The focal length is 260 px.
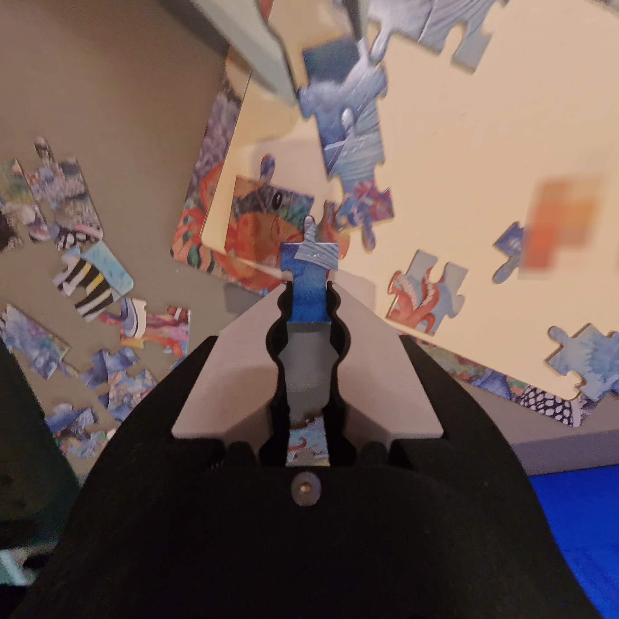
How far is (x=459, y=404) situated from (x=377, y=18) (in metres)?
0.19

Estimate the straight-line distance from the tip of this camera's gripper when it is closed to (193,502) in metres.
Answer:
0.12

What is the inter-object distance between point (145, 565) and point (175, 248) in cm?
15.9

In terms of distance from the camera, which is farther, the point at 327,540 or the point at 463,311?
the point at 463,311

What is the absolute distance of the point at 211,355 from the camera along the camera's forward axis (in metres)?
0.09

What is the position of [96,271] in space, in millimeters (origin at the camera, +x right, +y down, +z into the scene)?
(-140, -25, 171)

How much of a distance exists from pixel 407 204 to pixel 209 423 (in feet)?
0.50

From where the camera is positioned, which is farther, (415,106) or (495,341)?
(495,341)

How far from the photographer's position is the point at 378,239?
6.27 inches

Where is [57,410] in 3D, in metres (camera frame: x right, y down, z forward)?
(-0.191, 0.076, 0.197)

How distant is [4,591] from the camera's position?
0.22 meters

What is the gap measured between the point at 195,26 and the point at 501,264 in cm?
21.7

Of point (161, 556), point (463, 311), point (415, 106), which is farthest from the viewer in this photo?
point (463, 311)

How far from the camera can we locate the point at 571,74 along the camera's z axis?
0.444 ft

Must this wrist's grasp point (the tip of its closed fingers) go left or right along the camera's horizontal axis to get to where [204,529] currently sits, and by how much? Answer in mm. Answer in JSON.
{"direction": "left", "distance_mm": 18}

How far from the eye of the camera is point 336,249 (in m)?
0.15

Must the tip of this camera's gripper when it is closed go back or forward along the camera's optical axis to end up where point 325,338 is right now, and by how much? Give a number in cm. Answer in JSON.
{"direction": "forward", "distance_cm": 2.3}

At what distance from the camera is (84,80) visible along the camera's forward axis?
0.475ft

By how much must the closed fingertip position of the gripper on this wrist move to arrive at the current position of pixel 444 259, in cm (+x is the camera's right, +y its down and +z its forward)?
(8.3, -1.6, 0.8)

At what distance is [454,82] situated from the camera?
138 millimetres

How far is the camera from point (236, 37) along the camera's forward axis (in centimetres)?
10.7

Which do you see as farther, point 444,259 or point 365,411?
point 444,259

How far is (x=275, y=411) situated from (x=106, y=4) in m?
0.22

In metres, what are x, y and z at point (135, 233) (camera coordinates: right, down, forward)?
(-0.110, -0.048, 0.164)

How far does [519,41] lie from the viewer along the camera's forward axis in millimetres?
133

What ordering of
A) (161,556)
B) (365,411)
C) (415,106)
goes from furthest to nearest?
(415,106), (365,411), (161,556)

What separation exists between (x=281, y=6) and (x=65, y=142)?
0.469 feet
